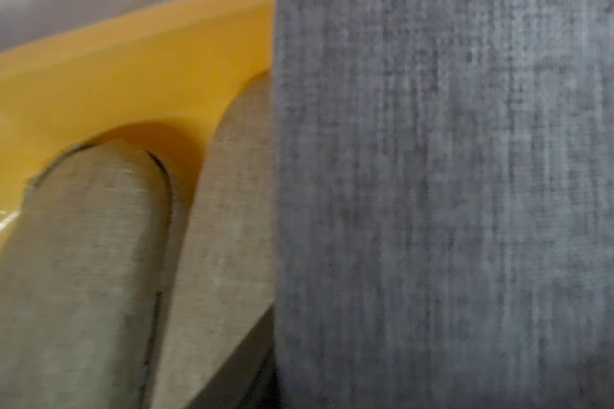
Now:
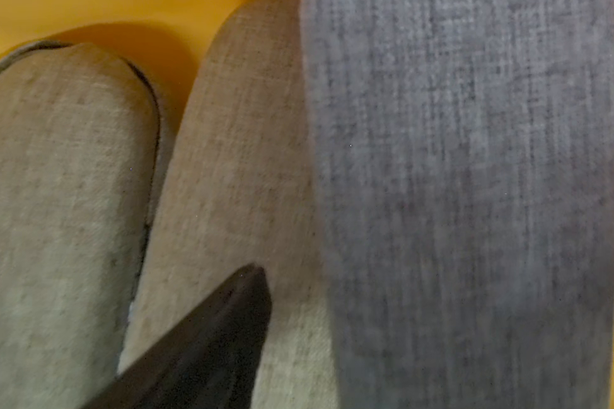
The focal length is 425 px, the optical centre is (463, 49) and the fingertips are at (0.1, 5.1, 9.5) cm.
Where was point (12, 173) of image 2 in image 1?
[54, 249]
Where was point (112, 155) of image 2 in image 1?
[132, 228]
